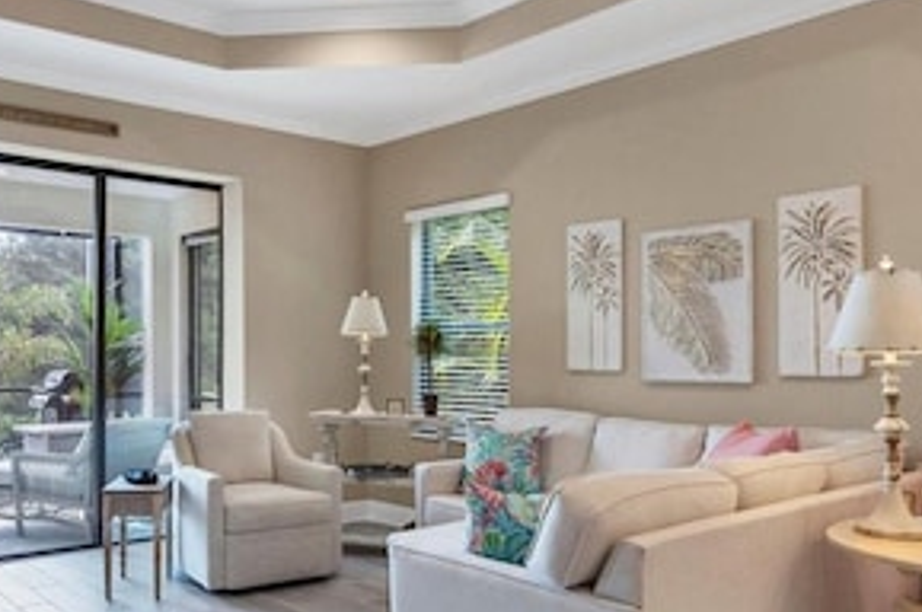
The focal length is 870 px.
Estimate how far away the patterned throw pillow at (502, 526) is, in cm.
272.3
